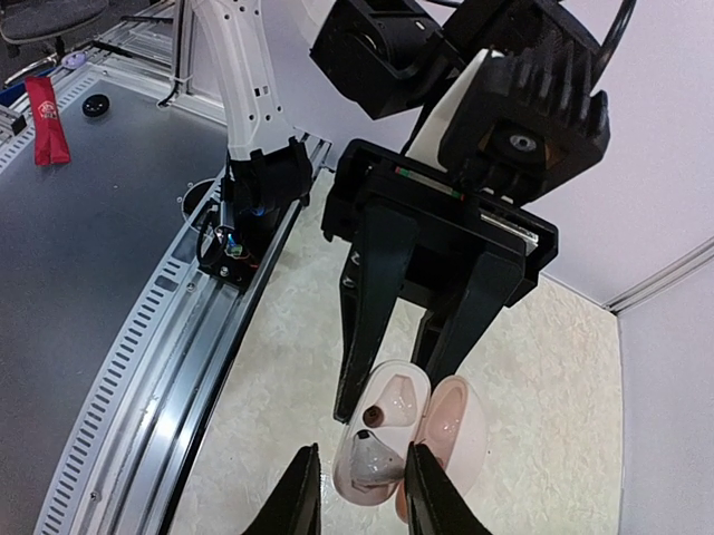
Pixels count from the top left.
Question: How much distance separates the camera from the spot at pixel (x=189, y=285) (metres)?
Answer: Its depth is about 0.435 metres.

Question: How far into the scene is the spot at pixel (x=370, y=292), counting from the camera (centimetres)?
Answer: It's 13.1 centimetres away.

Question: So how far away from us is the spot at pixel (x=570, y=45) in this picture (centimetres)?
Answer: It's roughly 7.1 centimetres from the lens.

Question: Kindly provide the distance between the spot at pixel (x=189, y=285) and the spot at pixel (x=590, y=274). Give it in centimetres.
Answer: Around 75.1 centimetres.

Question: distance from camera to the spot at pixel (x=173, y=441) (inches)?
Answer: The depth is 13.7 inches.

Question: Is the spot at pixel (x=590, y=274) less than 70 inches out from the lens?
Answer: Yes.

